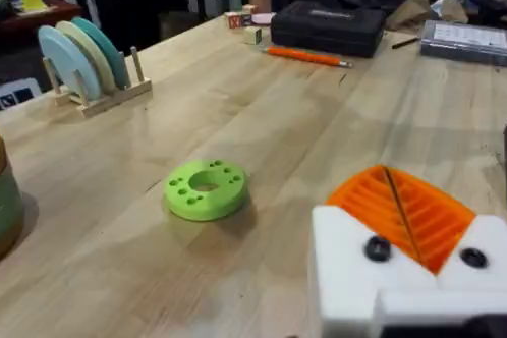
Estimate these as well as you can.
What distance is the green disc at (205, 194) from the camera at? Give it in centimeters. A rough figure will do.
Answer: 39
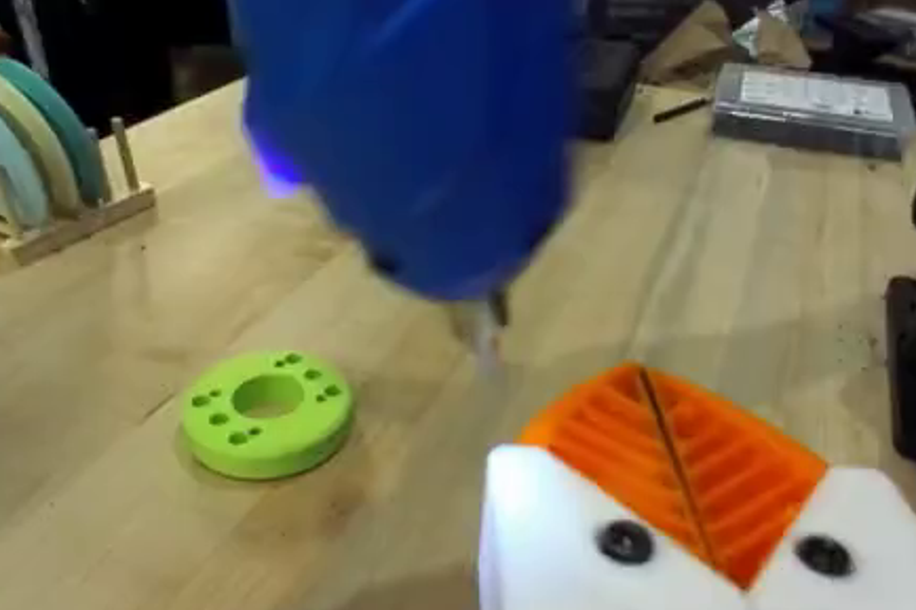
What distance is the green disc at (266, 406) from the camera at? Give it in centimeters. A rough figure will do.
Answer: 43
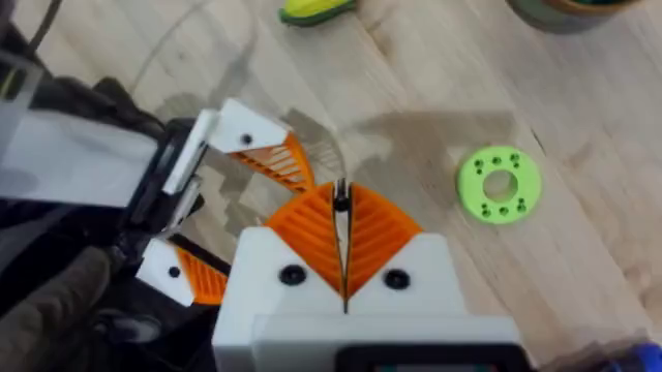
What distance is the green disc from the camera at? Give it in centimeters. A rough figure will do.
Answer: 44
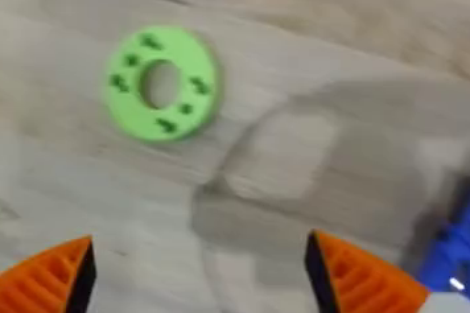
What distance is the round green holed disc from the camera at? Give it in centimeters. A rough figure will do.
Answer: 37
